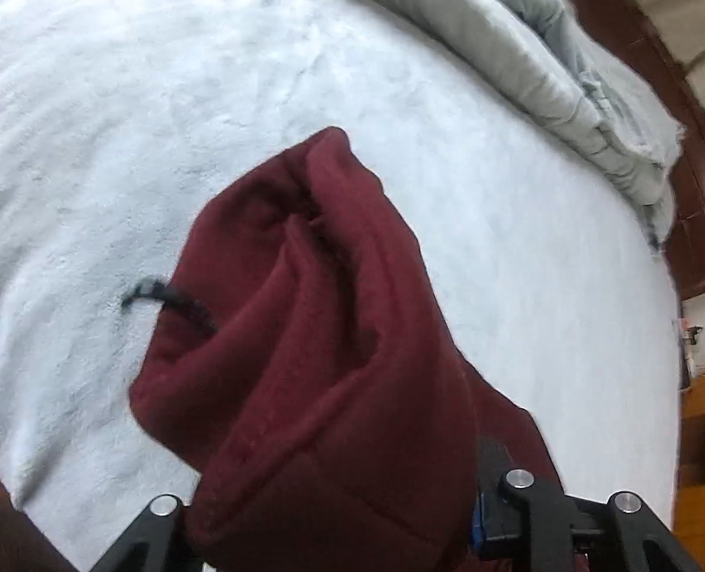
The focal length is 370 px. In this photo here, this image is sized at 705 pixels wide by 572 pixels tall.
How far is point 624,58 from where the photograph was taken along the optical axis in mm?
1152

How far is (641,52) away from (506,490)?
2.060 m

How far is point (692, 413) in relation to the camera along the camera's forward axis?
163.3 cm

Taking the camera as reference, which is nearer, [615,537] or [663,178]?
[615,537]

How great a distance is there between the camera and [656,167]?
1.056 metres

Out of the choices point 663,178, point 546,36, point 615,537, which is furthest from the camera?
point 663,178

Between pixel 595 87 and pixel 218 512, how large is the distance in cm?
120.3

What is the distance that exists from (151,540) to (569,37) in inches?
48.61

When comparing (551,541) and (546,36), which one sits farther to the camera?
(546,36)

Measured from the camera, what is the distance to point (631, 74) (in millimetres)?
985

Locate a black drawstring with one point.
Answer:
[167, 298]

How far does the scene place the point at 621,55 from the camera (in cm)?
115.2

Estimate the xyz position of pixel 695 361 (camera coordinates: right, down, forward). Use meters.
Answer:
(2.495, 0.491, 1.792)

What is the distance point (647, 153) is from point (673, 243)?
1.019 m

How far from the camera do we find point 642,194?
1.136 m

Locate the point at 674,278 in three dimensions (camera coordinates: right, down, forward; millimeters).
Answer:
(1996, -108, 1661)

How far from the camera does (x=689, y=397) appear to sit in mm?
1722

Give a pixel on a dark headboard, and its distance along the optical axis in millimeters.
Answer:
[692, 196], 1358 millimeters

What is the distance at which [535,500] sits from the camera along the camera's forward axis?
2.26 inches

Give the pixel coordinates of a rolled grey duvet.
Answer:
(514, 42)
